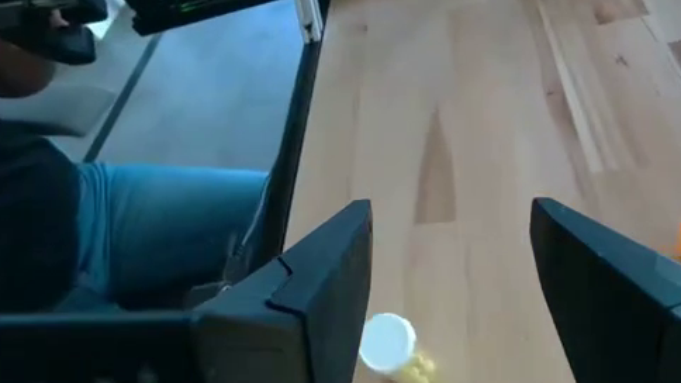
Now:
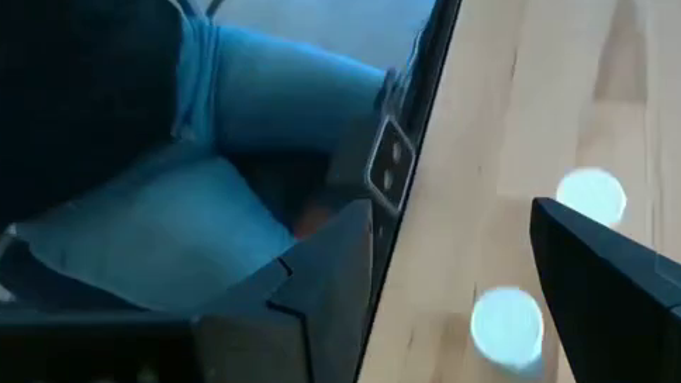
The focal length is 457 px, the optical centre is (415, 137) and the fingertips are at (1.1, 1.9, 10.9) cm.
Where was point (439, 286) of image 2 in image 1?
out of view
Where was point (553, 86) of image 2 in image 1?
[382, 216]
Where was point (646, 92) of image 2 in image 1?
[455, 211]
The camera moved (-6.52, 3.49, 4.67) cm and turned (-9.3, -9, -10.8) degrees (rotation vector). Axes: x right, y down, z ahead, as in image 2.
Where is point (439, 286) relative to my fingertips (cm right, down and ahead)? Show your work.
In image 1: out of view, so can't triangulate
Estimated depth: about 24.2 cm
Right of the camera = (x - centre x) * depth / focal length = (439 - 415) * 24.2 / 457 = 1.3 cm
Down from the camera = (y - centre y) * depth / focal length = (286 - 137) * 24.2 / 457 = 7.9 cm
From the fingertips = (right, down, depth) - fingertips = (1.3, 7.9, 24.2) - (1.1, 1.9, 10.9) = (0.2, 6.0, 13.3) cm
Between the fingers? no
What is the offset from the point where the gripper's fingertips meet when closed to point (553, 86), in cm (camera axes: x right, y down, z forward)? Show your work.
In image 1: (382, 216)
Lens distortion: small
With the camera's turn undone = (382, 216) rotated by (9.3, 9, 10.8) degrees = (447, 141)
Disparity in x = 447 - 553 = -106 px
Pixels from centre = 447 - 415 = 32 px
Depth = (focal length * move right - pixels from centre * move ahead) / disparity = (457 * (-6.52) - 32 * 4.67) / (-106) = (-2979.64 - 149.44) / (-106) = -3129.08 / (-106) = 29.5 cm
Right of the camera = (x - centre x) * depth / focal length = (553 - 415) * 29.5 / 457 = 8.9 cm
Down from the camera = (y - centre y) * depth / focal length = (86 - 137) * 29.5 / 457 = -3.3 cm
From the fingertips = (right, down, depth) - fingertips = (8.9, -3.3, 29.5) - (1.1, 1.9, 10.9) = (7.8, -5.2, 18.6) cm
Between the fingers? no
